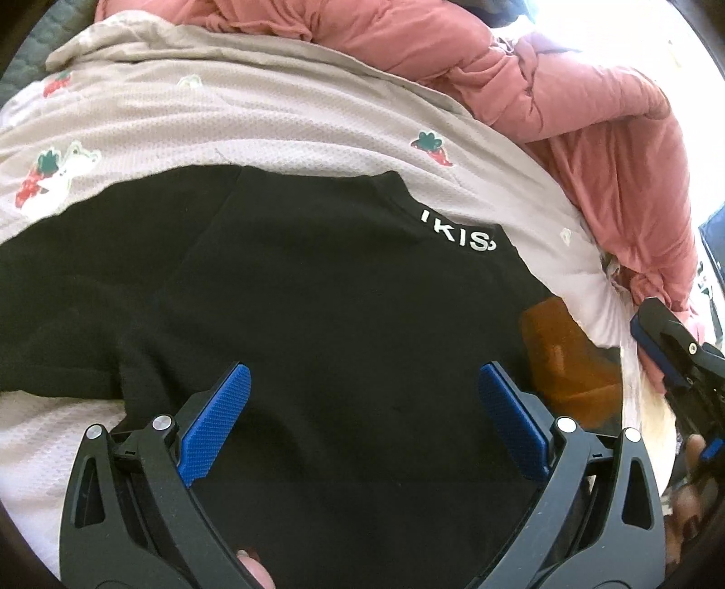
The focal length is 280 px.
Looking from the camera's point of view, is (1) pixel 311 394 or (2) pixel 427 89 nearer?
(1) pixel 311 394

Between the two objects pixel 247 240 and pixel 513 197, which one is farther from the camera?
pixel 513 197

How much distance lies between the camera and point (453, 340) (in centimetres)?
18.0

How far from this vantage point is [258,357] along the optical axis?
0.410ft

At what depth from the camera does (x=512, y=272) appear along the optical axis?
0.826 feet

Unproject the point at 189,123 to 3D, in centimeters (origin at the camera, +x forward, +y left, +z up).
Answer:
(17.5, 14.9, 14.3)

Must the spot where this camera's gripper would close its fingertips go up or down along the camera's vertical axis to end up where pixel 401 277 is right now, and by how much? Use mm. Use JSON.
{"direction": "up", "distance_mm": 42}

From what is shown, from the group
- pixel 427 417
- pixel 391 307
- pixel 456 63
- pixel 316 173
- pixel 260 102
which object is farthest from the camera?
pixel 456 63

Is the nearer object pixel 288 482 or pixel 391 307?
pixel 288 482

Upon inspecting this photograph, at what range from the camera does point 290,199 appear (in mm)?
178

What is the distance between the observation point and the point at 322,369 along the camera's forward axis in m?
0.137

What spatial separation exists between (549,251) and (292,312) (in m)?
0.352

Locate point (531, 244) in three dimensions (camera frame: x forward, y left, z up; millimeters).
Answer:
(301, -211, 56)

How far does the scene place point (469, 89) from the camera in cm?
32.9

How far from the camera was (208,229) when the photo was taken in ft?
0.466

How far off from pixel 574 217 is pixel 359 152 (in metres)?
0.459

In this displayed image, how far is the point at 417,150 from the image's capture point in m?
0.279

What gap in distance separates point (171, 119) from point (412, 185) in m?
0.232

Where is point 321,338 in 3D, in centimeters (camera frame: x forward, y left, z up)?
(14.4, 2.1, -2.6)

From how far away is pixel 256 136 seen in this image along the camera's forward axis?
0.662 ft

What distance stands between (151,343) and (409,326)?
0.475 feet

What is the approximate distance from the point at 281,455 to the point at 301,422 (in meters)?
0.020

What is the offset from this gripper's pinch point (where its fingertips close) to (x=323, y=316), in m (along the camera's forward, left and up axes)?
(0.020, 0.021, 0.020)

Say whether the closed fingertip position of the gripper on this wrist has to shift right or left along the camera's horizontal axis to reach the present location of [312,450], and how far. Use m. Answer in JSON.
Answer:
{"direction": "left", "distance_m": 0.023}

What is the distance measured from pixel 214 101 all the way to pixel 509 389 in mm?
328

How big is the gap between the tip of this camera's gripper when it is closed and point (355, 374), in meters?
0.016

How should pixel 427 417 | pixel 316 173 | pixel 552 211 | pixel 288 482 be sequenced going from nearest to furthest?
pixel 288 482
pixel 427 417
pixel 316 173
pixel 552 211
